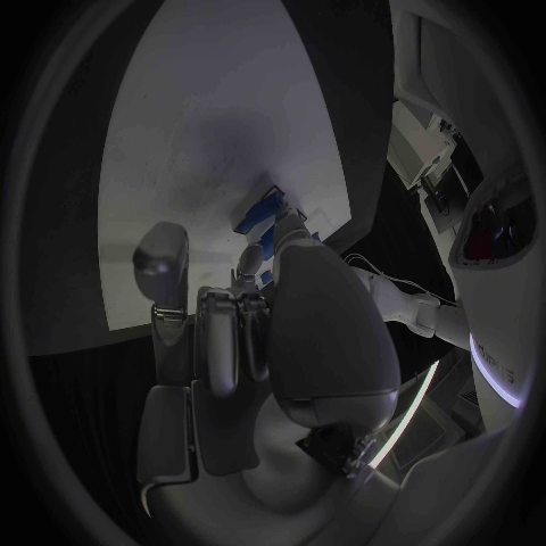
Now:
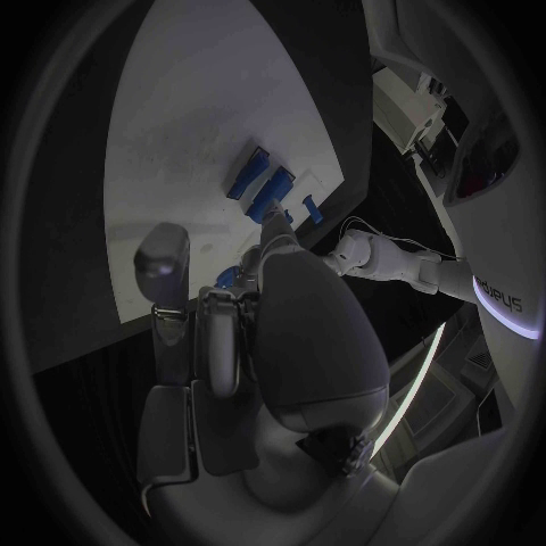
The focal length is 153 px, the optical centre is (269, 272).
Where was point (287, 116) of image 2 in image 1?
[306, 154]
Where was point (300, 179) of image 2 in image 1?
[310, 218]
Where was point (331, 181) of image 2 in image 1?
[339, 219]
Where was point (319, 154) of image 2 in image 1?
[331, 193]
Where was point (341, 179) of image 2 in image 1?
[349, 217]
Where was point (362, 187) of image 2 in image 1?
[367, 223]
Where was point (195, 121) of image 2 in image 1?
[207, 147]
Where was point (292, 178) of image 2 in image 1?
[304, 218]
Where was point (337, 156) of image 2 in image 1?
[348, 196]
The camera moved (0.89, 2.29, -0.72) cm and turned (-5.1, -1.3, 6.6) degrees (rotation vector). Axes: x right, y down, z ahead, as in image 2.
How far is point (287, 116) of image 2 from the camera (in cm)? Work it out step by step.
In image 1: (306, 154)
Lens distortion: too large to triangulate
Depth by eye ≈ 12.3 cm
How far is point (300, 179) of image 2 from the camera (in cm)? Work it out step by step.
In image 1: (310, 218)
Lens distortion: too large to triangulate
Depth by eye ≈ 22.2 cm
